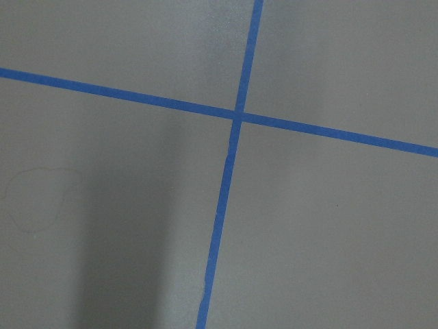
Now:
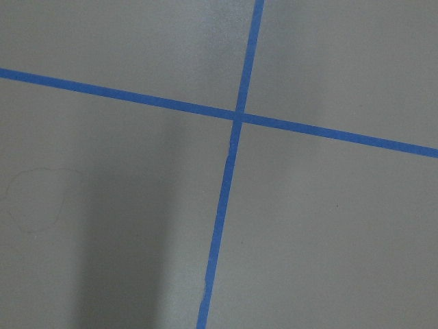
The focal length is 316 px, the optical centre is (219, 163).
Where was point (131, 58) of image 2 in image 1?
[131, 57]
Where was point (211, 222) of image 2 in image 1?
[211, 222]
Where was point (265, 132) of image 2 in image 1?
[265, 131]
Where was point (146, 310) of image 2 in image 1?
[145, 310]
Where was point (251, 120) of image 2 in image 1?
[251, 120]
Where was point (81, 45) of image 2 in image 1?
[81, 44]
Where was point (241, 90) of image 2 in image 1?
[240, 90]
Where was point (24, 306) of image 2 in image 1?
[24, 306]
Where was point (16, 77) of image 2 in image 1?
[15, 77]
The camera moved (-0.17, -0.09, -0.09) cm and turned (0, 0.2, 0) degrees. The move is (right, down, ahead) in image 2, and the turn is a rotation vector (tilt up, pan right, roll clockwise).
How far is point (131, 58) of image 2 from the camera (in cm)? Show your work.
Match in image 1: (131, 57)
Lens distortion: small
Without the rotation = (131, 57) rotated by (0, -0.2, 0) degrees = (130, 57)
Shift in x = 130 - 131 = -1 px, too small to triangulate
Depth by eye ≈ 33.4 cm
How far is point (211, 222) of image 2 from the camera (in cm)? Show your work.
Match in image 1: (211, 222)
Lens distortion: small
Without the rotation = (211, 222) rotated by (0, -0.2, 0) degrees = (210, 222)
Shift in x = 210 - 211 = -1 px, too small to triangulate
Depth by eye ≈ 33.7 cm
